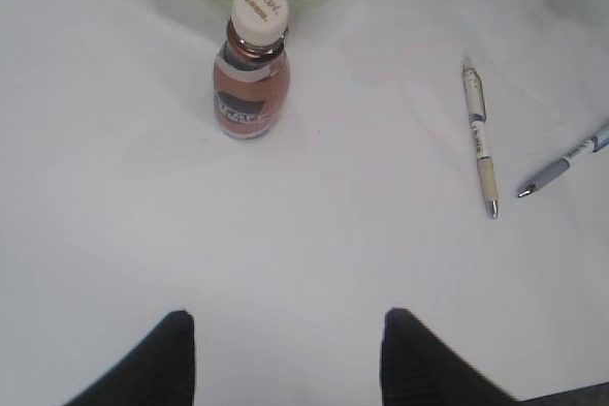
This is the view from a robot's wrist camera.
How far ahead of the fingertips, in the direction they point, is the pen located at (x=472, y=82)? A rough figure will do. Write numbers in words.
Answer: Thirty-eight centimetres
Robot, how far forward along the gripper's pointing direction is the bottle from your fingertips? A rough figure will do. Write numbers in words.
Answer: Twenty-three centimetres
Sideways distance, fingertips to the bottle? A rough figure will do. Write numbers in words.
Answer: Left by two centimetres
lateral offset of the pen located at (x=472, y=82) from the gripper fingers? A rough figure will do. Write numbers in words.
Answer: Right by seventeen centimetres
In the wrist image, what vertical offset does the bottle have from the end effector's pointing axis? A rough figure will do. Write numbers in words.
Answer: Up by four centimetres
